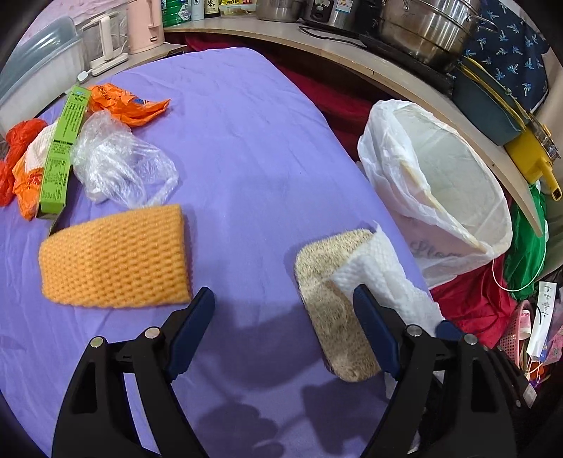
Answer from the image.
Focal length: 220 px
Q1. Locate the purple table and estimate the distance from the camera (centimeters). Return JSON.
A1. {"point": [246, 141], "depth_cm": 19.3}

Q2. Depth estimate for the spot at pixel (348, 286), please. Report lengths in centimeters. Return JSON.
A2. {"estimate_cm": 12.4}

